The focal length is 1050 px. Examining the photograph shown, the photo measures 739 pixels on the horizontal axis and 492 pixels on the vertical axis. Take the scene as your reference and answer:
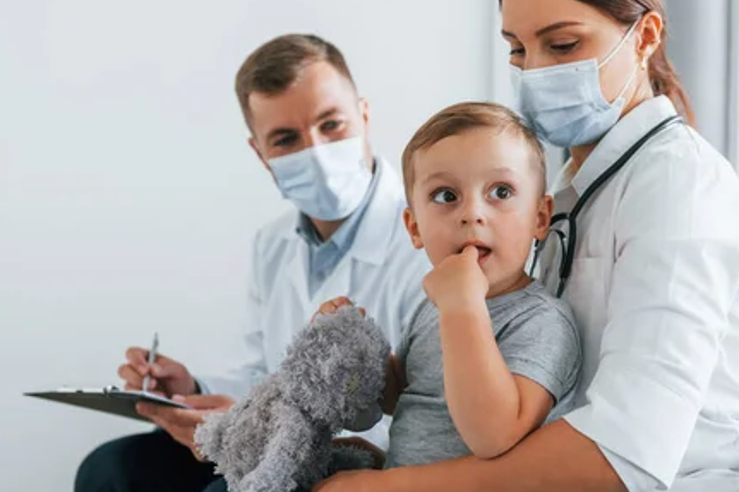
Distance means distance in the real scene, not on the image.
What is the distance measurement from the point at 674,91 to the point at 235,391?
3.54 ft

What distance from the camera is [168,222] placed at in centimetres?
305

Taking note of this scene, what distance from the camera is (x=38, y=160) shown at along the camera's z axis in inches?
119

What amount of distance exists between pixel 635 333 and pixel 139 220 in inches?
84.3

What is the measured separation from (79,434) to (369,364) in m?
1.99

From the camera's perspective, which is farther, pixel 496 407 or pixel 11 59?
pixel 11 59

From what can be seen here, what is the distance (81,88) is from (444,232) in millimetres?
2000

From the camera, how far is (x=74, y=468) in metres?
3.10

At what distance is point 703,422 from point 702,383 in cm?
14

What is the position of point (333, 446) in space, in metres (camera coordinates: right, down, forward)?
(-0.05, 0.27, 1.43)

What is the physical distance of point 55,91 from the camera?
3013 mm

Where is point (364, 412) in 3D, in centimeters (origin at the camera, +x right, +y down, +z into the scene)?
(-1, 21, 135)

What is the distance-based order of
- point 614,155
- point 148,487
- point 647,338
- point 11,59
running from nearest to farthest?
point 647,338
point 614,155
point 148,487
point 11,59

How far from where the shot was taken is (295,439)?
50.5 inches

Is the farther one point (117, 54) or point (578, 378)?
point (117, 54)

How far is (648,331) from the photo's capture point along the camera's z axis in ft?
3.69

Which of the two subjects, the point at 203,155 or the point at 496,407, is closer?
the point at 496,407

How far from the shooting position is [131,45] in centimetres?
302

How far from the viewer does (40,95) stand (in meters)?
3.01

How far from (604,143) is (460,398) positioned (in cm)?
42

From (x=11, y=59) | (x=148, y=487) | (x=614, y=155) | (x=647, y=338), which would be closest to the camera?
(x=647, y=338)

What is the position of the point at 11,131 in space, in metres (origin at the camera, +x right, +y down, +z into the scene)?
(-1.01, -0.32, 3.02)

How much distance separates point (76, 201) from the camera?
3.04m
